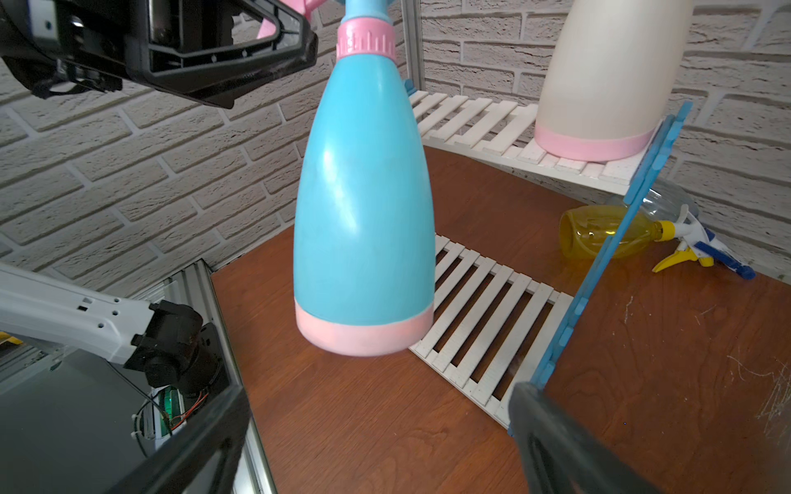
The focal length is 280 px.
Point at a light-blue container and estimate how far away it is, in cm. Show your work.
Pixel: (363, 229)
Edge pixels: (300, 177), (428, 177)
Apparent size = 428 - 300 = 128 px
True size ≈ 6.1 cm
Distance from the camera = focal length · true size / apparent size = 280 · 6.1 / 128 = 13.3 cm
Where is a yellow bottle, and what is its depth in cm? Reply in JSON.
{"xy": [589, 223], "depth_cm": 46.2}
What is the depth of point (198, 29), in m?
0.148
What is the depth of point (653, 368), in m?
0.367
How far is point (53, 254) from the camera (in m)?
0.513
